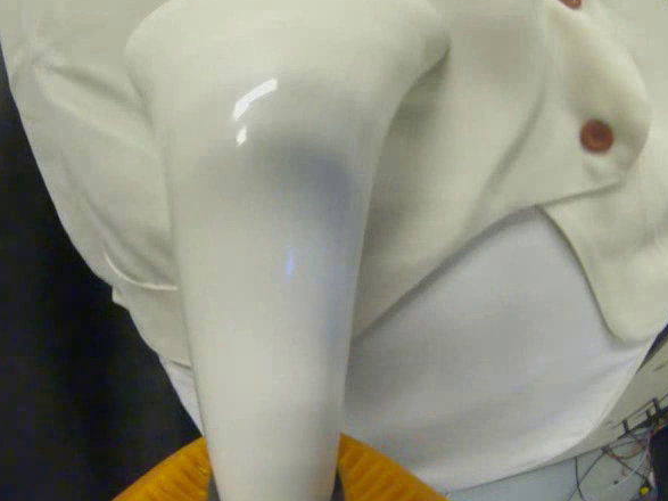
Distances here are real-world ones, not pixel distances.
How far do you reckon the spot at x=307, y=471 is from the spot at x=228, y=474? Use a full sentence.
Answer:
distance from the spot at x=307, y=471 to the spot at x=228, y=474 is roughly 2.3 centimetres
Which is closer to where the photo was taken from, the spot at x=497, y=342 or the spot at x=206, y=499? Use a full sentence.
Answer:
Between the spot at x=497, y=342 and the spot at x=206, y=499, the one closer to the camera is the spot at x=206, y=499.
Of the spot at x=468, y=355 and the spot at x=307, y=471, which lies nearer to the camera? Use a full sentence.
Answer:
Comparing how far the spot at x=468, y=355 and the spot at x=307, y=471 are from the camera, the nearer is the spot at x=307, y=471.
